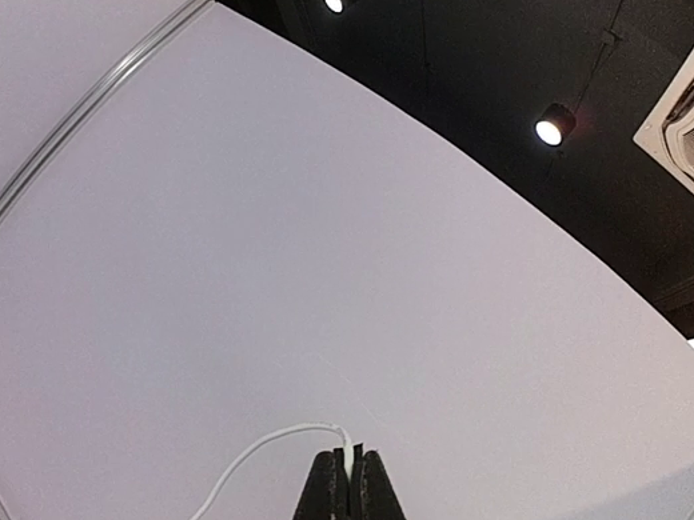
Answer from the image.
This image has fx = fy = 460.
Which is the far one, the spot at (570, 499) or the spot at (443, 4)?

the spot at (443, 4)

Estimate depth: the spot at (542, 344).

526 millimeters

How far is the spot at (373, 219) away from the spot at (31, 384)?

619 millimeters

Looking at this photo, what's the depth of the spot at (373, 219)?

608 millimeters

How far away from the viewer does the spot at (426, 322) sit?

559 millimeters

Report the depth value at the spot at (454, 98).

2935 millimeters

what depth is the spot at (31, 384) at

613 millimeters

